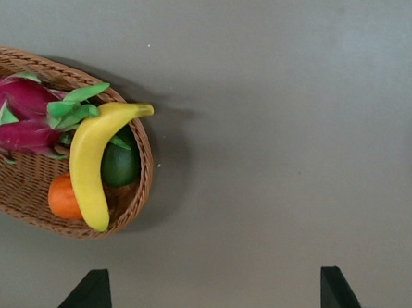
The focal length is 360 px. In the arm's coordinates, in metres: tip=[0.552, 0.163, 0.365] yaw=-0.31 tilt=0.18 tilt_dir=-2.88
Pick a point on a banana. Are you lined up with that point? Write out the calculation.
Banana: at (93, 160)
Where the gripper would land: (266, 131)
Offset right in the image ≈ -0.208 m
Offset up in the image ≈ -0.018 m
Image right, in the arm's axes = (cos(yaw), sin(yaw)) = (cos(-0.31), sin(-0.31)) = (0.952, -0.305)
Image up, in the arm's axes = (-sin(yaw), cos(yaw)) = (0.305, 0.952)
Move = offset right * image right + offset up * image up = -0.208 * (0.952, -0.305) + (-0.018) * (0.305, 0.952) = (-0.204, 0.046) m
Goal = tip + move = (0.552, 0.163) + (-0.204, 0.046) = (0.348, 0.209) m
Length of the move = sqrt((-0.204)^2 + 0.046^2) = 0.209 m
Lined up (within 0.02 m)? 0.209 >= 0.02, so no
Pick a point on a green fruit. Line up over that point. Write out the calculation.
Green fruit: at (118, 164)
Where the gripper would land: (266, 131)
Offset right in the image ≈ -0.191 m
Offset up in the image ≈ -0.031 m
Image right, in the arm's axes = (cos(yaw), sin(yaw)) = (cos(-0.31), sin(-0.31)) = (0.952, -0.305)
Image up, in the arm's axes = (-sin(yaw), cos(yaw)) = (0.305, 0.952)
Move = offset right * image right + offset up * image up = -0.191 * (0.952, -0.305) + (-0.031) * (0.305, 0.952) = (-0.191, 0.029) m
Goal = tip + move = (0.552, 0.163) + (-0.191, 0.029) = (0.361, 0.192) m
Length of the move = sqrt((-0.191)^2 + 0.029^2) = 0.193 m
Lined up before moving (within 0.02 m)? 0.193 >= 0.02, so no
